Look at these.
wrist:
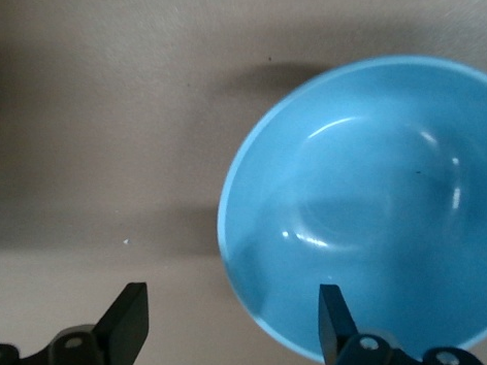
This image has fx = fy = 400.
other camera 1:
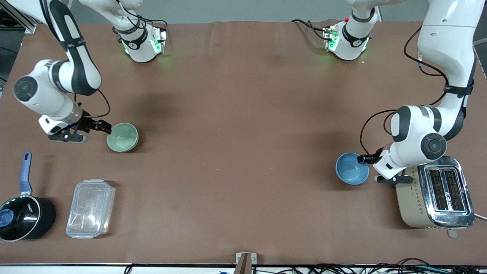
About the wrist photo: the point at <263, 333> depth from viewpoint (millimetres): 235
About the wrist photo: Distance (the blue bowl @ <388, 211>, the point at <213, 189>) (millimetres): 90
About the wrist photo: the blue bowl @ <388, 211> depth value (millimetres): 200
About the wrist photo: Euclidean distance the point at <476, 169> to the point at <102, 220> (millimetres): 186
